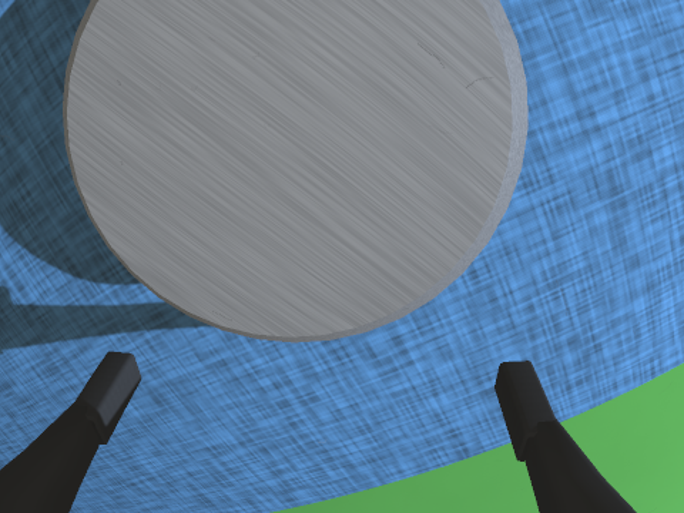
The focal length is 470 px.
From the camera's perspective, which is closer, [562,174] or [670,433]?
[562,174]

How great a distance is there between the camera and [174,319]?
5.09 inches

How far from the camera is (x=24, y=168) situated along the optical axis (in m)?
0.112

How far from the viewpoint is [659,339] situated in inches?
4.85

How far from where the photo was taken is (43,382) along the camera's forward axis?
0.481 feet

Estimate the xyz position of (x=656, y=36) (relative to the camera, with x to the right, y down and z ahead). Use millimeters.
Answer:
(77, -55, 88)

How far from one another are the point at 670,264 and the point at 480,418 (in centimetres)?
7.6

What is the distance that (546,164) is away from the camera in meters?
0.104

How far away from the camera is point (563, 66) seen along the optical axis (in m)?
0.094

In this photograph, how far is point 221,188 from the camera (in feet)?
0.248

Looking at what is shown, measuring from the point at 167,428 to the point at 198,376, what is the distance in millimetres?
31

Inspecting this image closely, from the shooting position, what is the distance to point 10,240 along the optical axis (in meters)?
0.122

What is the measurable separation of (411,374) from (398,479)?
5.0 centimetres

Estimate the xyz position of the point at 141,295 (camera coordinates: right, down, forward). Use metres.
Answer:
(-0.058, 0.011, 0.127)

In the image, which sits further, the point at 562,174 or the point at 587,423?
the point at 587,423

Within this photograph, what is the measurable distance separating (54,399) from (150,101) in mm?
138

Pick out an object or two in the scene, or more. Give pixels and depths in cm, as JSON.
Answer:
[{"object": "can", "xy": [295, 153], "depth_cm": 7.2}]
